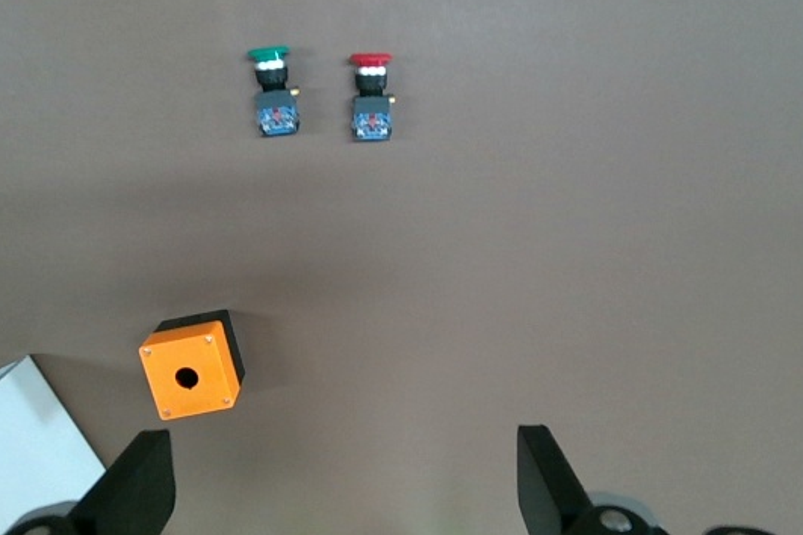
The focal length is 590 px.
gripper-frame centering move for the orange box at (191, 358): Left by 17 cm, then down by 11 cm.
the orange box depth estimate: 55 cm.
